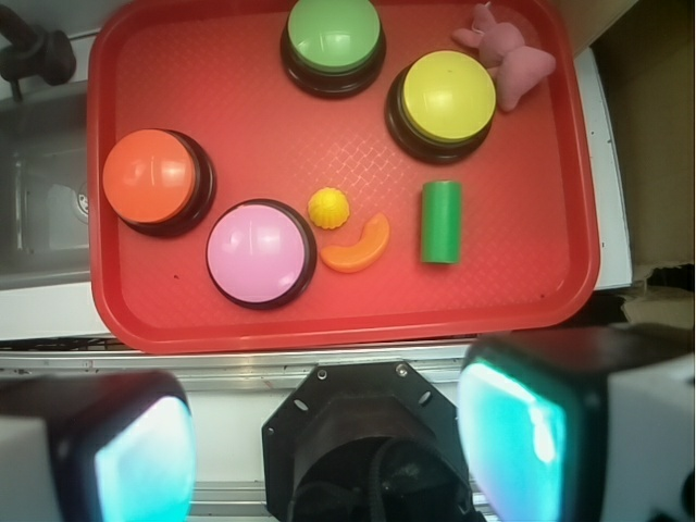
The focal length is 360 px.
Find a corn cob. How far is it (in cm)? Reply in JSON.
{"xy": [330, 209], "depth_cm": 27.3}
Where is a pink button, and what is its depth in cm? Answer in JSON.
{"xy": [260, 252], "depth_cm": 25.6}
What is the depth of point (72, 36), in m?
0.291
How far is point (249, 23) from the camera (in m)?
0.297
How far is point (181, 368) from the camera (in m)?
0.280
